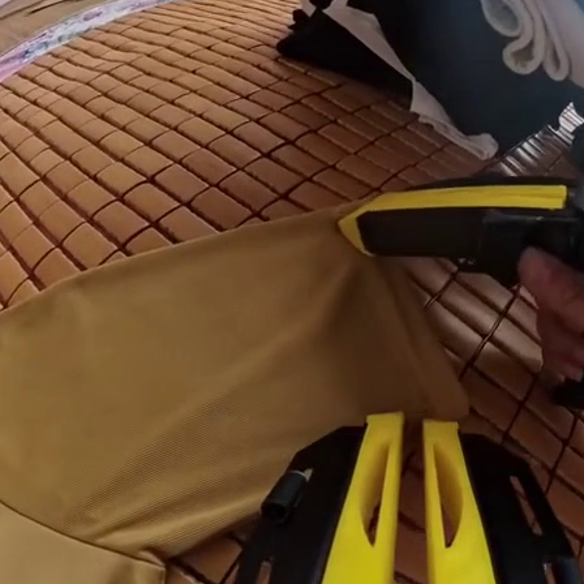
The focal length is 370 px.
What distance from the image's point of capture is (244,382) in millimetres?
145

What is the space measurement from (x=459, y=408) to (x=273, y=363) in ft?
0.275

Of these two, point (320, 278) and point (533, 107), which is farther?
point (533, 107)

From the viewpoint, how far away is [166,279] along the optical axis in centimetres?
17.3

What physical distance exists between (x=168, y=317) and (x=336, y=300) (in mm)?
74

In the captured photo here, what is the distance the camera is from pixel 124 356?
152mm

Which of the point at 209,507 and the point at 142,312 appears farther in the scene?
the point at 142,312

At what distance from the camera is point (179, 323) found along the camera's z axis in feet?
0.529

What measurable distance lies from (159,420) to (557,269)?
15.4 cm

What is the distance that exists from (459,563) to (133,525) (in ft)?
0.371

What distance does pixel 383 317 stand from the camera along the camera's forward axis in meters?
0.166

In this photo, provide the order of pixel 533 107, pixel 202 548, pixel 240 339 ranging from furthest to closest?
1. pixel 533 107
2. pixel 240 339
3. pixel 202 548

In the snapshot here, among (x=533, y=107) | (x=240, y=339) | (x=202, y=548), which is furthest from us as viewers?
(x=533, y=107)

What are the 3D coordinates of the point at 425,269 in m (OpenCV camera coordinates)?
(0.070, -0.015, 0.194)

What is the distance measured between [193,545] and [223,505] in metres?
0.019

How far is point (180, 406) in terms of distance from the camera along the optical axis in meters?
0.139

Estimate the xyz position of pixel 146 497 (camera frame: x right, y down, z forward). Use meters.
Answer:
(-0.058, 0.067, 0.119)

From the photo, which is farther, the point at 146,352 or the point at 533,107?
the point at 533,107

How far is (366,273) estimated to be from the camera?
0.177 m

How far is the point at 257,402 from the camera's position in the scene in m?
0.141

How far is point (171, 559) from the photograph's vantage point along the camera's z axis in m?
0.110

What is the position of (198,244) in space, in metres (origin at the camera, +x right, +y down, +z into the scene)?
(-0.045, -0.024, 0.183)

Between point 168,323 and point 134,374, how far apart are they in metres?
0.025
